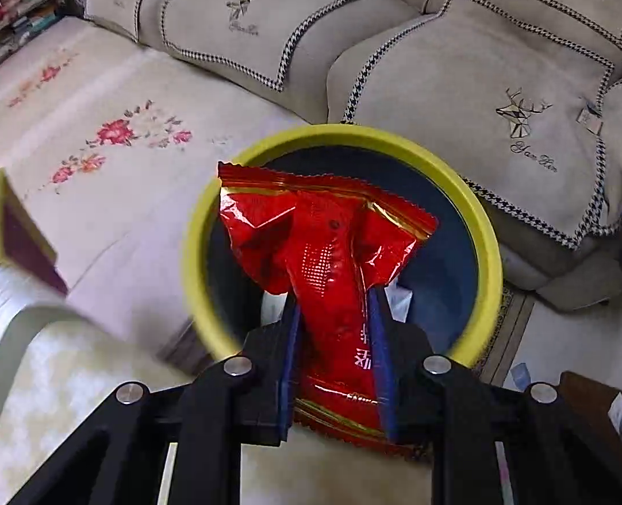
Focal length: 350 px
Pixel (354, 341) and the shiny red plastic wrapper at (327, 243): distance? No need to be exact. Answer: Around 0.03 metres.
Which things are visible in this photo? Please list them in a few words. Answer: Gripper, red wrapper, round bin, sofa, floral fabric
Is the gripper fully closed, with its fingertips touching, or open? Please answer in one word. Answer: Open
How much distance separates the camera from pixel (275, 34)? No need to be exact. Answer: Around 0.77 metres.
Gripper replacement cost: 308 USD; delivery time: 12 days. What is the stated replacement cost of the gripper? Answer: The stated replacement cost of the gripper is 308 USD.
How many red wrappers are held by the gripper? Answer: The gripper is holding one red wrapper.
